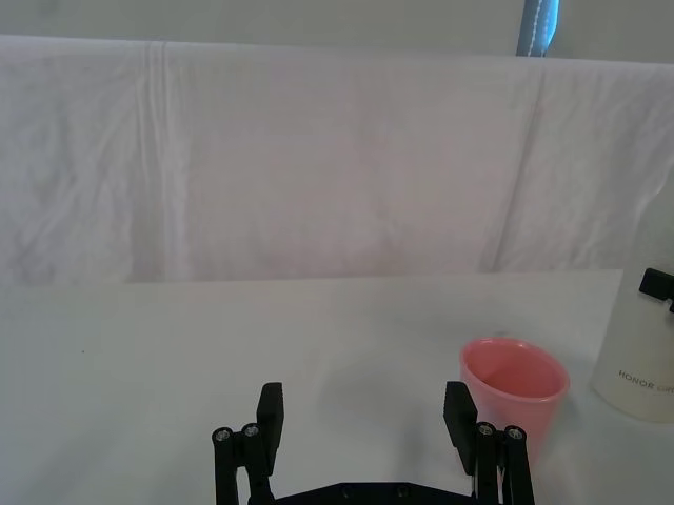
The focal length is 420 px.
Q1. Taking pixel (18, 104) as the reference, how far behind it is pixel (652, 35) in depth?
A1. 15.4 cm

Q2. I'd like the distance from the camera to pixel (451, 259).
A2. 65.7 cm

Q3. What distance separates pixel (7, 368) from the camera?
A3. 39.0 cm

Q4. i need the depth for pixel (468, 427)
A4. 15.1 cm

Q5. What's the distance from my viewpoint to pixel (196, 178)?
A5. 55.4 cm

